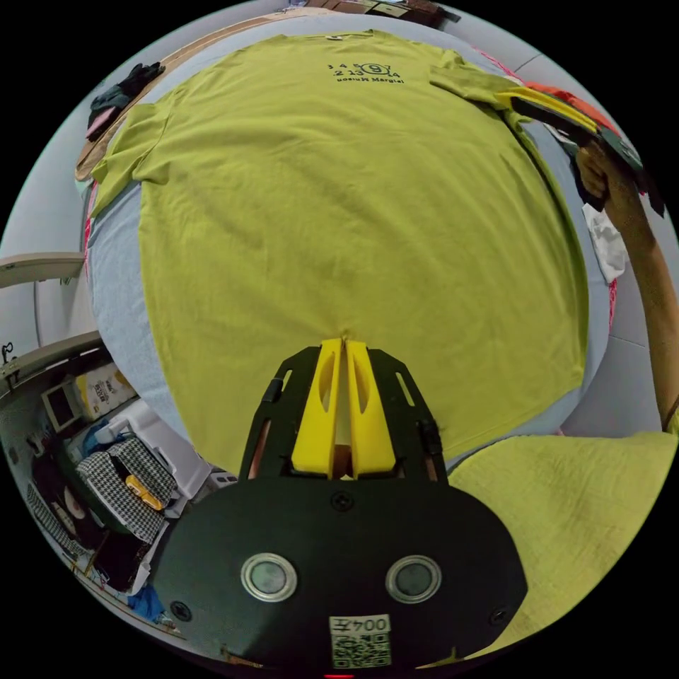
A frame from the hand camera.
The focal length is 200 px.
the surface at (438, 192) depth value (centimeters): 12.3
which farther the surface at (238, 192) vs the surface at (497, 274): surface at (497, 274)
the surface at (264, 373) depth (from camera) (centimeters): 15.0
